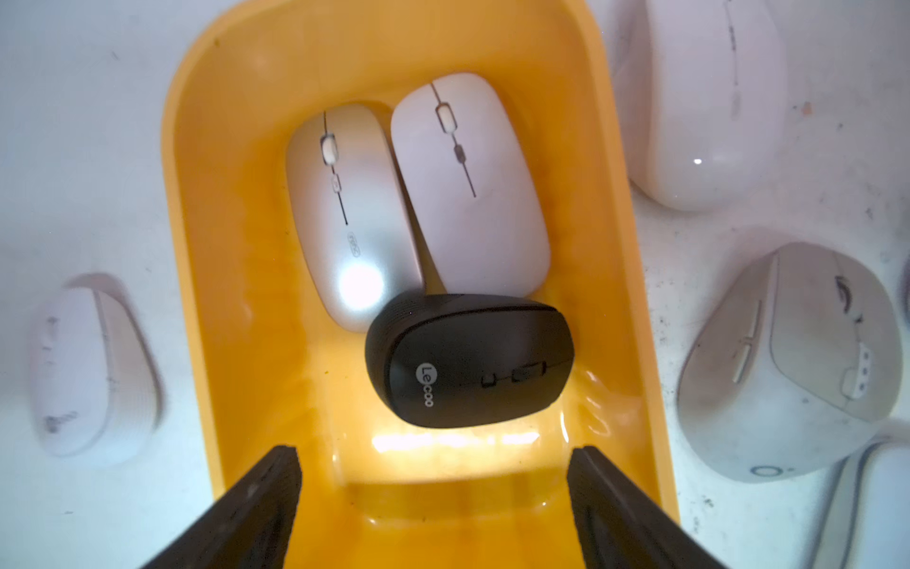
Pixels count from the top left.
distance, fingertips to the white mouse near 468,187 ... 11 centimeters.
the silver mouse near 344,211 offset from the jaw tips along pointing direction ... 9 centimeters.
measured fingertip distance to the black mouse near 468,360 ... 5 centimeters.
wrist-cam end effector alignment to the silver mouse near 344,211 ... Left 5 centimeters; up 5 centimeters.
